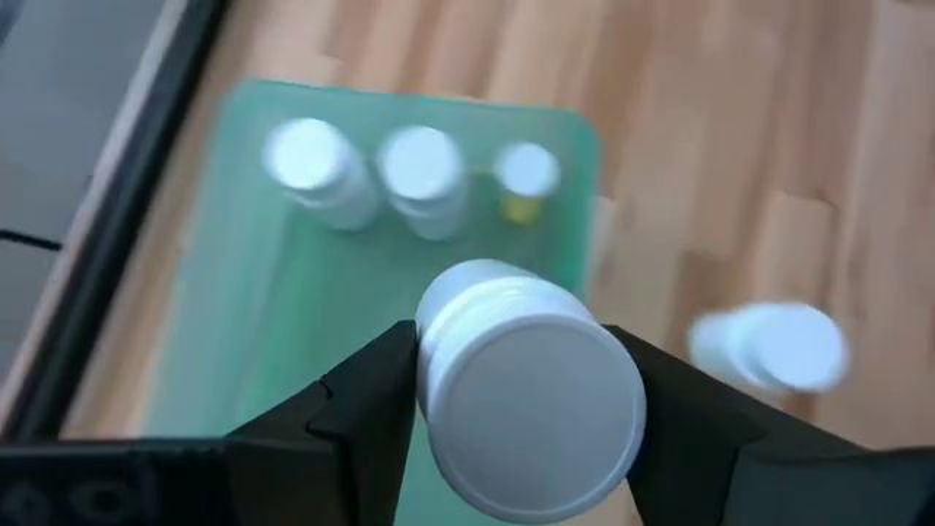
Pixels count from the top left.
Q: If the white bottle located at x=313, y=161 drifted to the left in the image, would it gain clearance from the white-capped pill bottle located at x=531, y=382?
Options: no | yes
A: yes
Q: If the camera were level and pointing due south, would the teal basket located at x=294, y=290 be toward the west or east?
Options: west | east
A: east
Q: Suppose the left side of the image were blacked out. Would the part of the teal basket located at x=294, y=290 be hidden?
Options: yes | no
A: yes
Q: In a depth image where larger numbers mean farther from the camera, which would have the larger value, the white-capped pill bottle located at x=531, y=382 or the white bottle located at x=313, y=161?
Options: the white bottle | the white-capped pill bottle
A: the white bottle
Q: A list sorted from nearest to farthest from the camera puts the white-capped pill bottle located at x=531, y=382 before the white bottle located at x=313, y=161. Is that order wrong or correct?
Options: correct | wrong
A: correct
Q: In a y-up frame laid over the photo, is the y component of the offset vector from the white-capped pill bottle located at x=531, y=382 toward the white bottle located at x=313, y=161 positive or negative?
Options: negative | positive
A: positive
